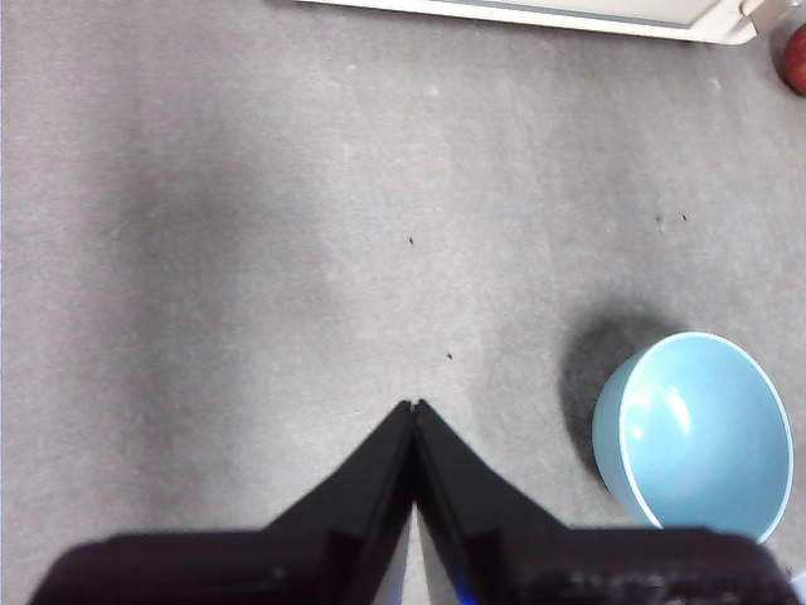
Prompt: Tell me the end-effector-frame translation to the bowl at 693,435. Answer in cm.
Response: 17.9 centimeters right, 13.7 centimeters down and 21.0 centimeters forward

